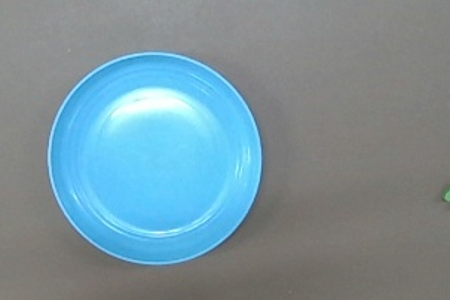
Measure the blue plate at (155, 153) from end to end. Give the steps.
Physical size ≈ 19.6 cm
Edges: (155, 52), (155, 263)
Size in the image = 263 - 52 = 211 px
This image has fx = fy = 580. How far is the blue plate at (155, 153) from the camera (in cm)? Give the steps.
Depth = focal length · physical size / size in the image = 580 · 19.6 / 211 = 53.9 cm
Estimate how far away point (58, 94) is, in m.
0.55
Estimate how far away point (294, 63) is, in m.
0.54
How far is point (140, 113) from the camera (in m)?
0.54
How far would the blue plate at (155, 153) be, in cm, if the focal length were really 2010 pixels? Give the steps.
Depth = focal length · physical size / size in the image = 2010 · 19.6 / 211 = 186.7 cm
